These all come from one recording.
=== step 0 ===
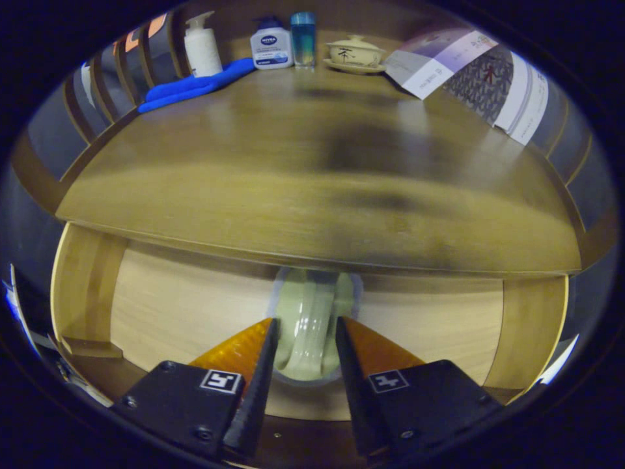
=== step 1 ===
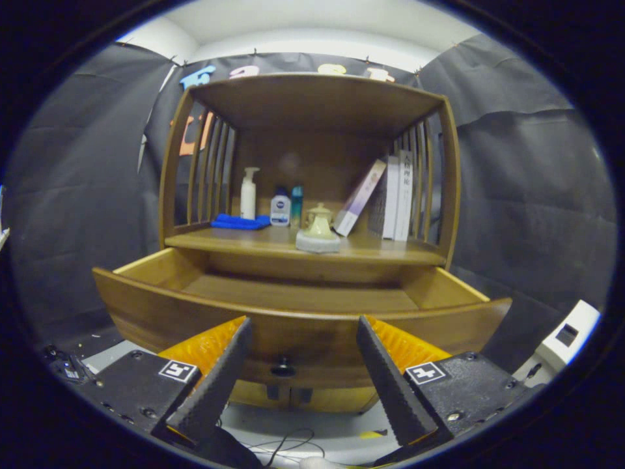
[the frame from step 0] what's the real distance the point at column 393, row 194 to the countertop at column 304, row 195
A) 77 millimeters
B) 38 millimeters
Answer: B) 38 millimeters
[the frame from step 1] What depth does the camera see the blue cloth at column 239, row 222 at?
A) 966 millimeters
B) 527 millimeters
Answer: B) 527 millimeters
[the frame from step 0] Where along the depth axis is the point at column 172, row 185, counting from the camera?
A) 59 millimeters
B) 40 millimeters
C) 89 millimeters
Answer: C) 89 millimeters
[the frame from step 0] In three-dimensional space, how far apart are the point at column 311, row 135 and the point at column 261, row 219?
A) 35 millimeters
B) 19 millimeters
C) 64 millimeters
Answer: C) 64 millimeters
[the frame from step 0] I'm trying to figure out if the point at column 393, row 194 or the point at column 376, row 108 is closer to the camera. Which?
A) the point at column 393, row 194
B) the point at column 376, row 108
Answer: A) the point at column 393, row 194
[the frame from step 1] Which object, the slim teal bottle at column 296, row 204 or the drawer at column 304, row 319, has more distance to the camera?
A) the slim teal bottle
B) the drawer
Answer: A) the slim teal bottle
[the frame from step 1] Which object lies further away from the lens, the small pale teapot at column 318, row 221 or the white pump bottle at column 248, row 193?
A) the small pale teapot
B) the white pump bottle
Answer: B) the white pump bottle
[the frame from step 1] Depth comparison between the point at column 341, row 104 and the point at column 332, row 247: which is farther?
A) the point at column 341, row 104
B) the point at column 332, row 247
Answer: A) the point at column 341, row 104
